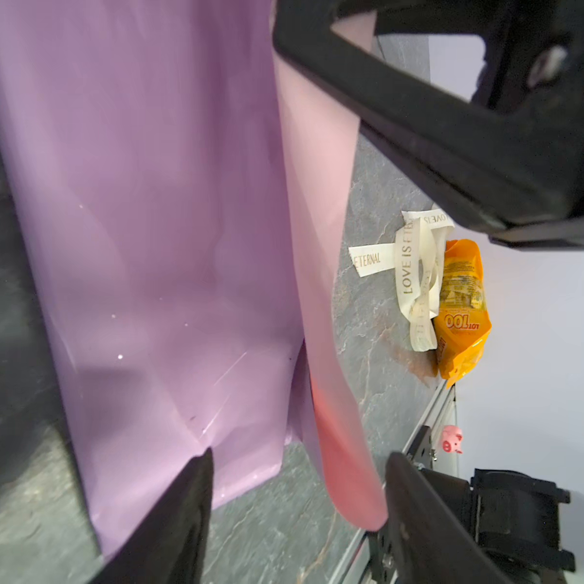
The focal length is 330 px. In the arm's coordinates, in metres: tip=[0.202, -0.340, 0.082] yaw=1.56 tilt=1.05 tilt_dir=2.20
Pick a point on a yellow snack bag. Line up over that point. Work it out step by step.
Yellow snack bag: at (461, 308)
Where the gripper would land: (164, 435)
Error right in the image ≈ 0.425 m
Error up in the image ≈ 0.051 m
Image right, in the arm's axes = (cos(yaw), sin(yaw)) = (cos(1.56), sin(1.56)) = (0.011, 1.000)
Image up, in the arm's axes = (-sin(yaw), cos(yaw)) = (-1.000, 0.011)
Move = error right · image right + error up · image up = 0.425 · (0.011, 1.000) + 0.051 · (-1.000, 0.011) = (-0.046, 0.426) m
Goal = tip + move = (0.202, -0.340) + (-0.046, 0.426) = (0.156, 0.086) m
Distance to move = √((-0.046)² + 0.426²) = 0.428 m
Lined up before the move (within 0.02 m)? 0.428 ≥ 0.02, so no
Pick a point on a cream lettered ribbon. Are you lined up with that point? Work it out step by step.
Cream lettered ribbon: at (415, 273)
Where the gripper would land: (164, 435)
Error right in the image ≈ 0.282 m
Error up in the image ≈ 0.084 m
Image right, in the arm's axes = (cos(yaw), sin(yaw)) = (cos(1.56), sin(1.56)) = (0.011, 1.000)
Image up, in the arm's axes = (-sin(yaw), cos(yaw)) = (-1.000, 0.011)
Move = error right · image right + error up · image up = 0.282 · (0.011, 1.000) + 0.084 · (-1.000, 0.011) = (-0.081, 0.283) m
Goal = tip + move = (0.202, -0.340) + (-0.081, 0.283) = (0.121, -0.057) m
Distance to move = √((-0.081)² + 0.283²) = 0.294 m
Lined up (within 0.02 m)? 0.294 ≥ 0.02, so no
